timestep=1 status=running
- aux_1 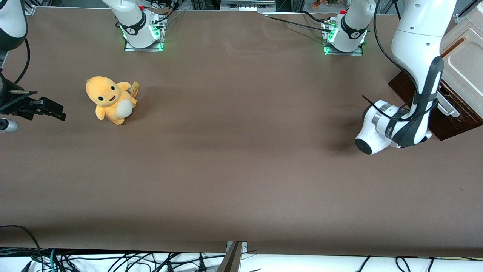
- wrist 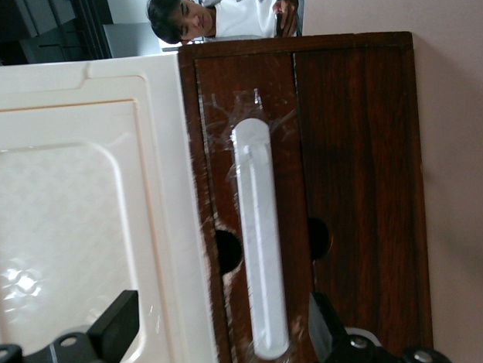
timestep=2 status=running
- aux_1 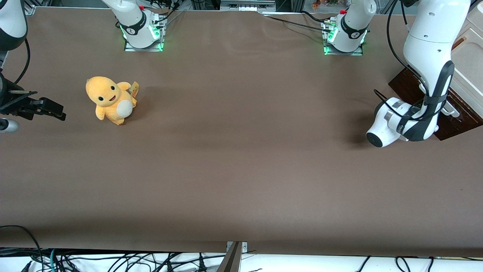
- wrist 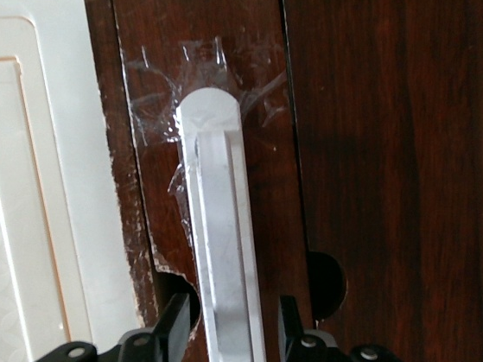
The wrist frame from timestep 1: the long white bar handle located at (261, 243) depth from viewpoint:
9.6 inches
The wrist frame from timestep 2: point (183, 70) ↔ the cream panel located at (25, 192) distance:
4.1 inches
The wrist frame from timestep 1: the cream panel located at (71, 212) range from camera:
10.0 inches
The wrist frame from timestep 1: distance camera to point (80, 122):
9.7 inches
